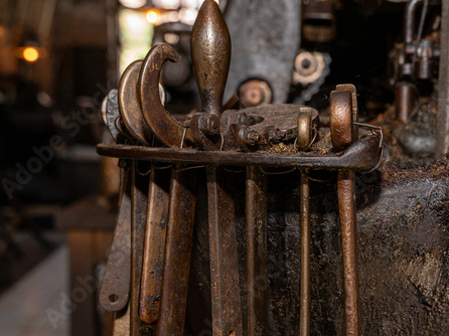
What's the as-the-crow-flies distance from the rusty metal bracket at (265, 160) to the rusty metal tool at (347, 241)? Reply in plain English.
The direct distance between the rusty metal bracket at (265, 160) and the rusty metal tool at (347, 241) works out to 3.9 in.
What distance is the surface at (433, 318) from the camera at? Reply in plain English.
The photo places the surface at (433, 318) at a depth of 26.7 in.
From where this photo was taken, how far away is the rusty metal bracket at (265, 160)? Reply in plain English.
Measured from the camera, the rusty metal bracket at (265, 160) is 22.8 in away.
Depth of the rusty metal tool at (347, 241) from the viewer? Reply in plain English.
The depth of the rusty metal tool at (347, 241) is 23.7 in.
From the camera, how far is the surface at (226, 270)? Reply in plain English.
The z-distance from the camera to the surface at (226, 270) is 25.1 in.
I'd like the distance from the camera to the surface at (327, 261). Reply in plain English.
The z-distance from the camera to the surface at (327, 261) is 26.3 in.
